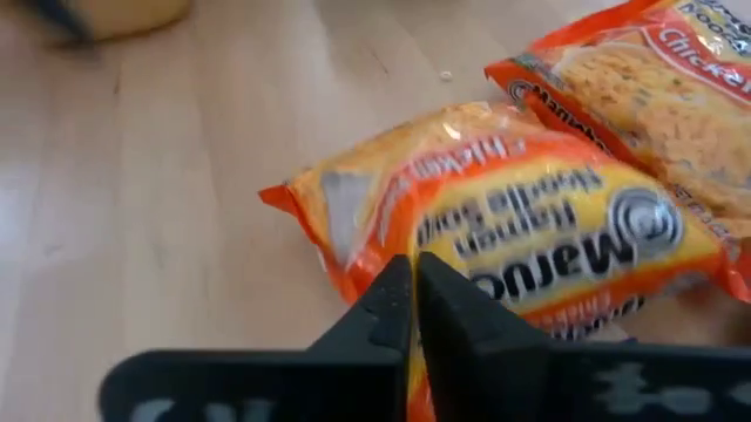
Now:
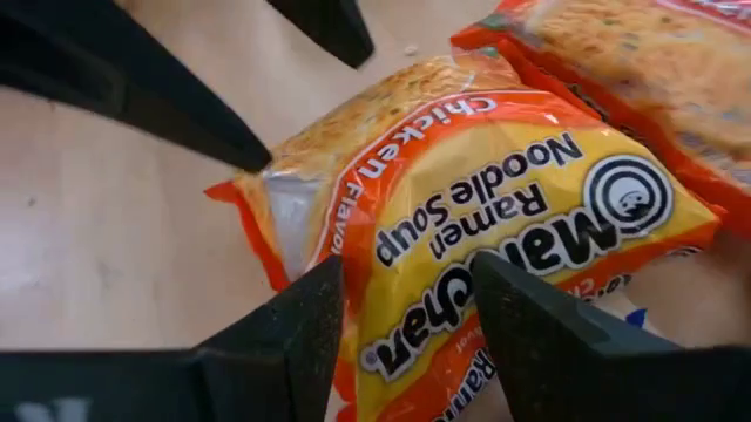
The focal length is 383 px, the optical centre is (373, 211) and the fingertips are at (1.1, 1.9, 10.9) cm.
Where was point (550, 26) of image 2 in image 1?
[574, 73]
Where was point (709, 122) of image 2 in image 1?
[697, 179]
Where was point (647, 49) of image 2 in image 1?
[655, 106]
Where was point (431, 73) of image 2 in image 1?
[470, 115]
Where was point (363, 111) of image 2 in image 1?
[412, 133]
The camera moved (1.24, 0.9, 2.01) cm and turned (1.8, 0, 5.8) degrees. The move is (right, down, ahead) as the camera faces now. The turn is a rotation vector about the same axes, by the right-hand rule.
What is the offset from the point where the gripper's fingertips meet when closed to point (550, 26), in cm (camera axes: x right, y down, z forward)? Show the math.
In image 1: (574, 73)
Lens distortion: small
Without the rotation = (574, 73) rotated by (-1.8, 0, -5.8) degrees = (557, 67)
Parallax in y = 67 − 26 = 41 px
Pixels from centre = 67 − 211 = -144 px
Depth = (focal length × move down − pixels from centre × move ahead) ÷ parallax = (383 × 0.9 − (-144) × 2.01) ÷ 41 = (344.7 − (-289.44)) ÷ 41 = 634.14 ÷ 41 = 15.5 cm
Right of the camera ≈ 7.3 cm
Down from the camera ≈ -7.6 cm
From the fingertips = (right, down, depth) − fingertips = (7.3, -7.6, 15.5) − (1.1, 1.9, 10.9) = (6.2, -9.5, 4.6) cm
Between the fingers? no
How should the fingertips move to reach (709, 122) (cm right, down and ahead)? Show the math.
In image 1: (697, 179)
Lens distortion: small
Without the rotation = (697, 179) rotated by (-1.8, 0, -5.8) degrees = (692, 159)
Parallax in y = 159 − 122 = 37 px
Pixels from centre = 159 − 211 = -52 px
Depth = (focal length × move down − pixels from centre × move ahead) ÷ parallax = (383 × 0.9 − (-52) × 2.01) ÷ 37 = (344.7 − (-104.52)) ÷ 37 = 449.22 ÷ 37 = 12.1 cm
Right of the camera = (x − centre x) × depth ÷ focal length = (709 − 373) × 12.1 ÷ 383 = 10.6 cm
Down from the camera = (y − centre y) × depth ÷ focal length = (122 − 211) × 12.1 ÷ 383 = -2.8 cm
From the fingertips = (right, down, depth) − fingertips = (10.6, -2.8, 12.1) − (1.1, 1.9, 10.9) = (9.5, -4.7, 1.2) cm
Between the fingers? no
